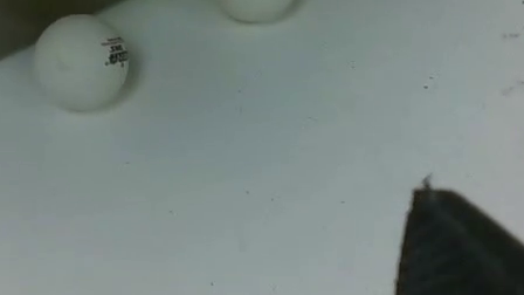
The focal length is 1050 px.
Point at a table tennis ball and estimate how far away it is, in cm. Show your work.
Location: (81, 57)
Endpoints: (81, 15), (81, 111)
Apparent size = 111 − 15 = 96 px
Actual size ≈ 4.0 cm
Distance = focal length × actual size ÷ apparent size = 1050 × 4.0 ÷ 96 = 43.8 cm
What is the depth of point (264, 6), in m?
0.47
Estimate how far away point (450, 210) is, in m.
0.11
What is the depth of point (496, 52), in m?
0.47
